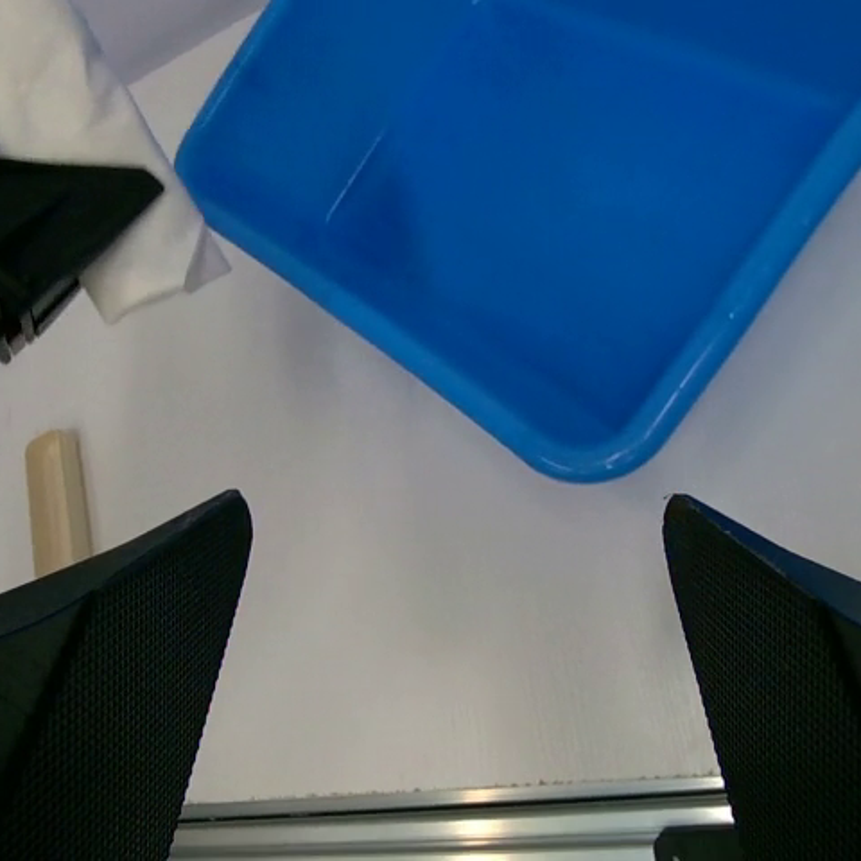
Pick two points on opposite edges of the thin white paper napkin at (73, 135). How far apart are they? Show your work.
True size ≈ 4.8 cm
Opposite edges: (36, 157), (132, 101)
Size in the image = √((132 - 36)² + (157 - 101)²) = 111 px
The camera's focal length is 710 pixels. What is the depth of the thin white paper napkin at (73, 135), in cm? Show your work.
Distance = focal length · true size / size in the image = 710 · 4.8 / 111 = 30.7 cm
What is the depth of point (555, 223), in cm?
48.3
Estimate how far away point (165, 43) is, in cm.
70.5
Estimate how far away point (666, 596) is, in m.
0.402
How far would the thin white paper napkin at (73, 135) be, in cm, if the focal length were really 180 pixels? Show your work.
Distance = focal length · true size / size in the image = 180 · 4.8 / 111 = 7.8 cm
